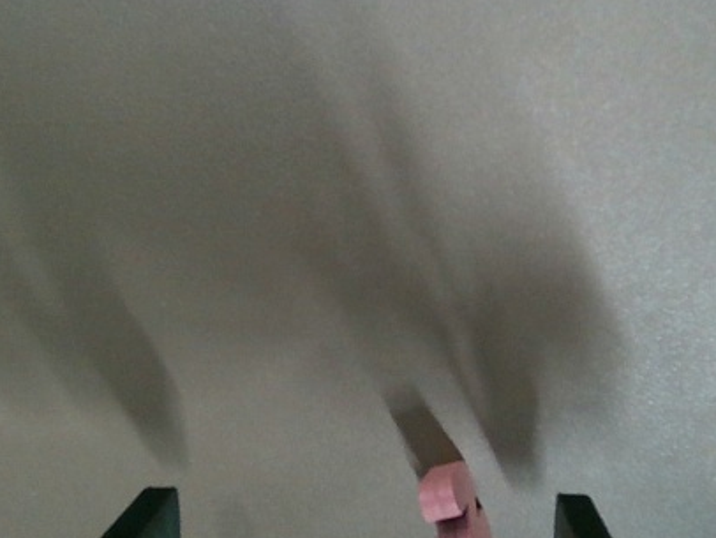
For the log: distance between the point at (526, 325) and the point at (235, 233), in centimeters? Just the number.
6.9

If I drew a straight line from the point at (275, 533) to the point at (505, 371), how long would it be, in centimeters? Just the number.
7.4

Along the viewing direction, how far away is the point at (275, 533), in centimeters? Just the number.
17.8

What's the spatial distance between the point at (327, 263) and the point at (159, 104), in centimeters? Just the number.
5.0

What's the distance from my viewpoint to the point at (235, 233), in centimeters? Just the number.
15.7

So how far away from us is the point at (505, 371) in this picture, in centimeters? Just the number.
15.6

